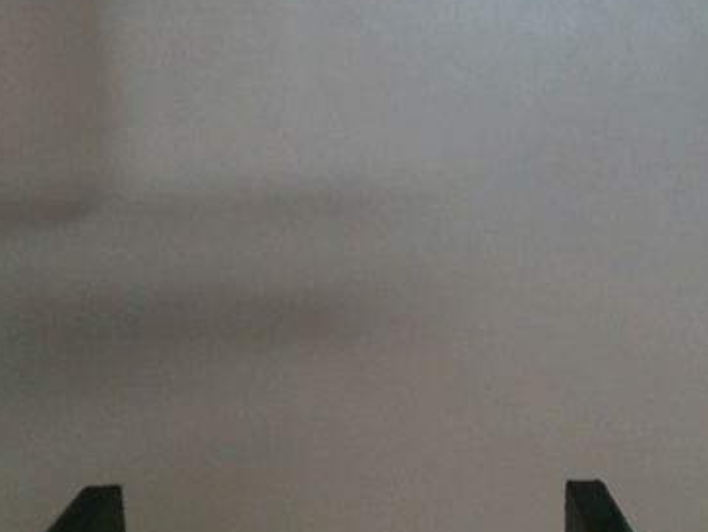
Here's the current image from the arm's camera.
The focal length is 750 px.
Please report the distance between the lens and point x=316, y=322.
63.1 cm, roughly.
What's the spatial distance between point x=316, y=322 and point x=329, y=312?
They're about 1.4 cm apart.
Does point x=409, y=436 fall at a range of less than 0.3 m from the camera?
no
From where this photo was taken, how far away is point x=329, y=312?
About 62.8 cm.
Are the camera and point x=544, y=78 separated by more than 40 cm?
yes
